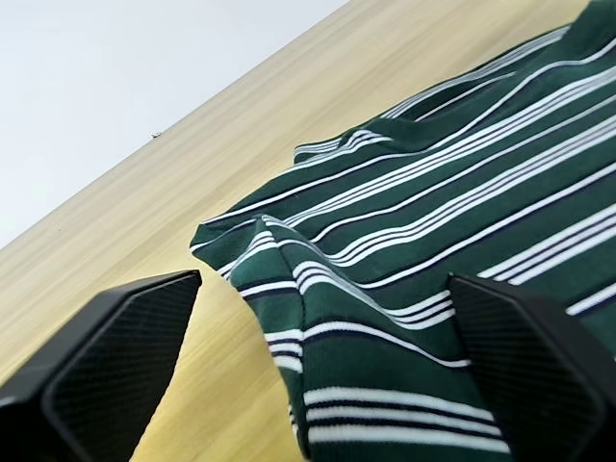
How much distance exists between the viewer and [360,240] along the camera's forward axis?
0.143 metres

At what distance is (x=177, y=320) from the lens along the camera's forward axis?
3.25 inches

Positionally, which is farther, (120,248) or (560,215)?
(120,248)

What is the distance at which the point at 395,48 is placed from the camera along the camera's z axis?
349mm

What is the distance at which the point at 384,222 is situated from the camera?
14.5 cm

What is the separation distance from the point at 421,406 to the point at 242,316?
96 mm

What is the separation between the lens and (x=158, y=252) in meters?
0.243

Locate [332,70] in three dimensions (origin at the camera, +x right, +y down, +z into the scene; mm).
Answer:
(27, -246, 399)

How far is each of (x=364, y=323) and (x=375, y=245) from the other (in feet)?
0.188

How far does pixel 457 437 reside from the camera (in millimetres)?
74

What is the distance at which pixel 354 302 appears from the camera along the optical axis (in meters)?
0.093

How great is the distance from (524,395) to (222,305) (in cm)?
13.7

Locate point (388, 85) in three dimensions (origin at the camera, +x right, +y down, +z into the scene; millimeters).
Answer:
(73, -159, 282)

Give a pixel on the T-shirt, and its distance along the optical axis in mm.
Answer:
(461, 173), 146 mm

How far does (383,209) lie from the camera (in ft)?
0.500

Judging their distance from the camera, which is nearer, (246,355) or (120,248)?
(246,355)

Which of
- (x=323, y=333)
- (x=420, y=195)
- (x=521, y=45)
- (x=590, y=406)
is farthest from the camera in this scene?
(x=521, y=45)

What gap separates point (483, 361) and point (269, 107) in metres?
0.421
